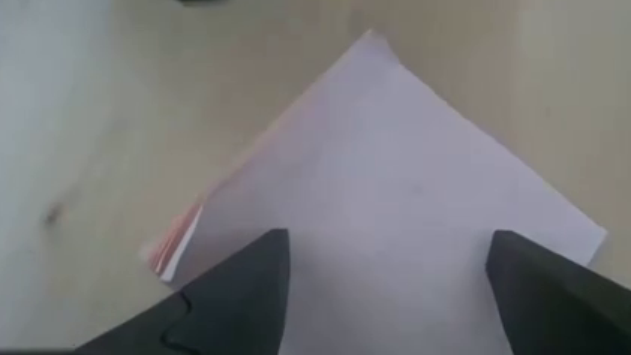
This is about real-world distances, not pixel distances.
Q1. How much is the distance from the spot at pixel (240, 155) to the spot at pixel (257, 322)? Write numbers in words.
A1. four centimetres

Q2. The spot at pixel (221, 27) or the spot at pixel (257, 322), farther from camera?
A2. the spot at pixel (221, 27)

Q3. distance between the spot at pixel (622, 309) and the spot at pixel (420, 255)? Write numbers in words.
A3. five centimetres

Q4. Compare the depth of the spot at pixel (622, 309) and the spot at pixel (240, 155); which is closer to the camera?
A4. the spot at pixel (622, 309)

